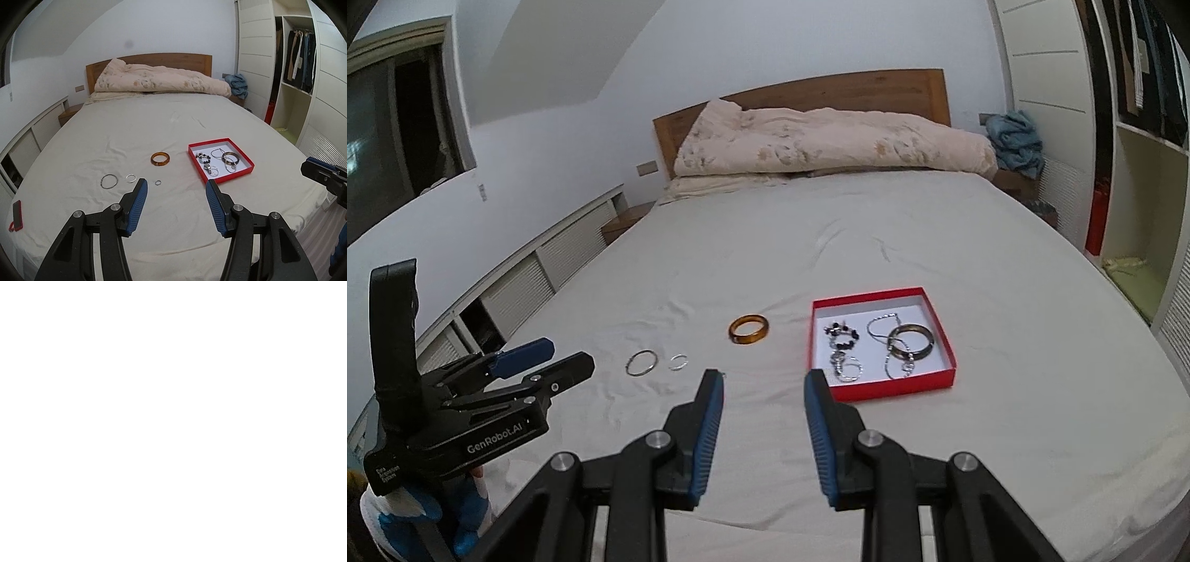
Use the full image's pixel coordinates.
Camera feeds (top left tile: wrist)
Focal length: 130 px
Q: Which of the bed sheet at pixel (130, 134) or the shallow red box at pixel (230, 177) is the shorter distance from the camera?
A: Pretty sure it's the shallow red box.
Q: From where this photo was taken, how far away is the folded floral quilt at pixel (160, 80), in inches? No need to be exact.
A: The folded floral quilt at pixel (160, 80) sits about 53 inches away.
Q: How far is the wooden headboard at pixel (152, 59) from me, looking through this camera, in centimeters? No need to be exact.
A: It's 151 centimeters away.
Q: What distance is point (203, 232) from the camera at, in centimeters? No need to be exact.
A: Point (203, 232) sits about 29 centimeters away.
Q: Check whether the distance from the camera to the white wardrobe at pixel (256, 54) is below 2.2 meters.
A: Yes.
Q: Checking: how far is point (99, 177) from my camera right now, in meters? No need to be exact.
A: Around 0.44 meters.
